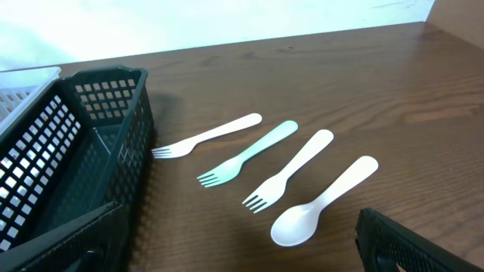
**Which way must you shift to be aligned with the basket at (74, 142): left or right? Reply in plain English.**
With respect to the fingers, the basket at (74, 142) is located on the left.

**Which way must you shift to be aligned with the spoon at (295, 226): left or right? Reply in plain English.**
With respect to the fingers, the spoon at (295, 226) is located on the right.

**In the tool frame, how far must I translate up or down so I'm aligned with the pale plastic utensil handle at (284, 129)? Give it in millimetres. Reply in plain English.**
In the tool frame, the vertical correction needed to align with the pale plastic utensil handle at (284, 129) is 64 millimetres down.

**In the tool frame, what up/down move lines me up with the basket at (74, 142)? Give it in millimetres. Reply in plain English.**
The TCP, moving up or down in the gripper frame to center on the basket at (74, 142), needs to go 77 millimetres down.

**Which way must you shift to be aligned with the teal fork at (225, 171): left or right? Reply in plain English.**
With respect to the fingers, the teal fork at (225, 171) is located on the left.

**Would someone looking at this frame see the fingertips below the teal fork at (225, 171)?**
Yes.

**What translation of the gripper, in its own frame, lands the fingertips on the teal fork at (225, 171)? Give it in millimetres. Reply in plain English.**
The TCP reaches the teal fork at (225, 171) after a tool-frame translation of 18 millimetres left, 91 millimetres down and 179 millimetres forward.

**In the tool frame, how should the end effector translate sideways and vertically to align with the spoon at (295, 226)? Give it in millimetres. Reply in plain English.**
Aligning the claw with the spoon at (295, 226) in gripper coordinates takes 53 millimetres right and 108 millimetres down.

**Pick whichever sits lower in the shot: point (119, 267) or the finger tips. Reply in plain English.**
Point (119, 267) is lower in the shot.

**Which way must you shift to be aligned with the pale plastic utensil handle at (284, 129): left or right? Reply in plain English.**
With respect to the fingers, the pale plastic utensil handle at (284, 129) is located on the right.

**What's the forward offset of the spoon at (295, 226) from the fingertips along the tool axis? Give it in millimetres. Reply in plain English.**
Ignoring sideways offset, the spoon at (295, 226) is ahead of the fingertips along the approach axis by 108 millimetres.

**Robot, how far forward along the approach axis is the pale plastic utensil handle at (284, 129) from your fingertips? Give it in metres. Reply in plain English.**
The fingertips would come level with the pale plastic utensil handle at (284, 129) after a forward move of 0.244 metres.

